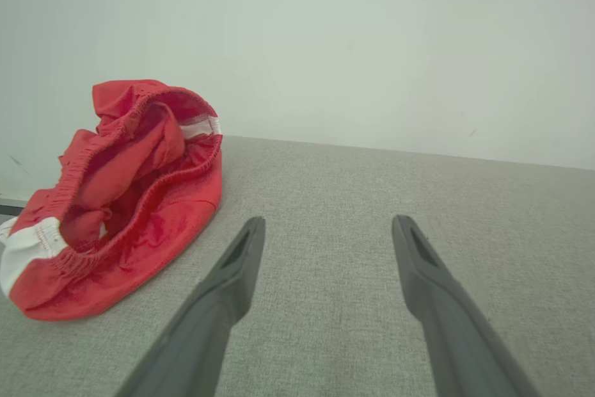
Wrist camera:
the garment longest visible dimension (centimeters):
20.4
